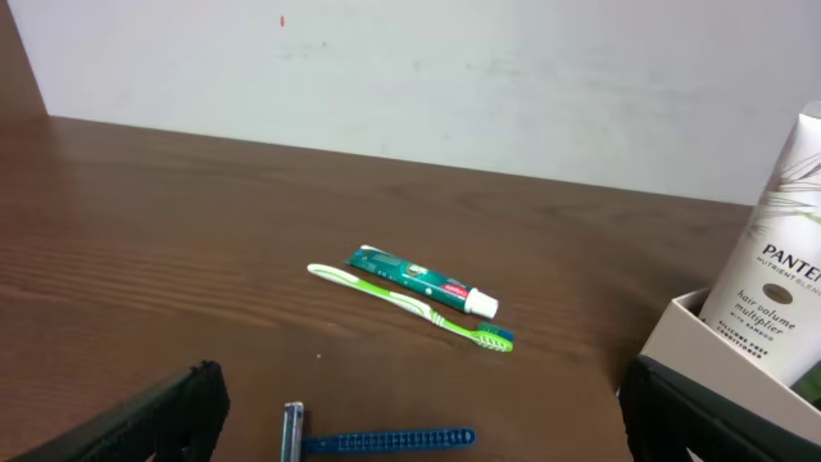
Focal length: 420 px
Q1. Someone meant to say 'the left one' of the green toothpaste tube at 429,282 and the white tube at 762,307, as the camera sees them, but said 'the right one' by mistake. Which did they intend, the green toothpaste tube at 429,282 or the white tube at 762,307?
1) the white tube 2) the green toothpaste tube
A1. 2)

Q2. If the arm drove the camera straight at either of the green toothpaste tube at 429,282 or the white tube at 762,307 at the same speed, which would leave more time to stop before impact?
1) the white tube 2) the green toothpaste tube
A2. 2)

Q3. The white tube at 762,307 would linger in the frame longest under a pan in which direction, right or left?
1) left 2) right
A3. 2)

